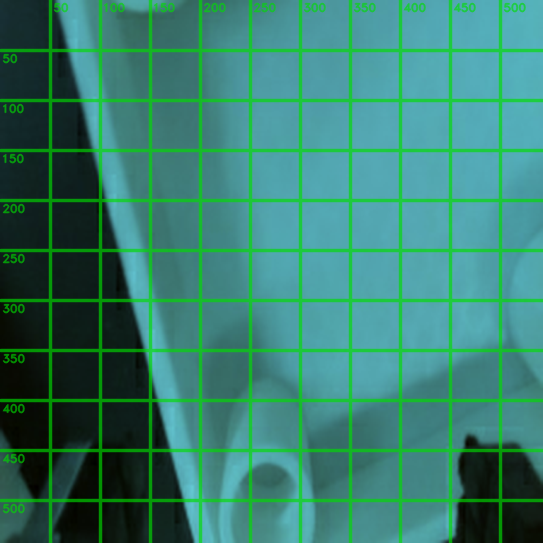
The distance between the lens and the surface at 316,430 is 15.7 cm.
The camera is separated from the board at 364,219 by 14.1 cm.
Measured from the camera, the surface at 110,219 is 14.0 cm away.
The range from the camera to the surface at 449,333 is 15.0 cm.
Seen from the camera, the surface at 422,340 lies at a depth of 15.1 cm.
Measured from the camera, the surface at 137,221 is 11.2 cm away.
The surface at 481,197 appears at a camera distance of 14.1 cm.
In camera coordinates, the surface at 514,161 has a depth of 13.9 cm.
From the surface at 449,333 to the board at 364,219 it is 4.4 cm.
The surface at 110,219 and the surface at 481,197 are 13.6 cm apart.
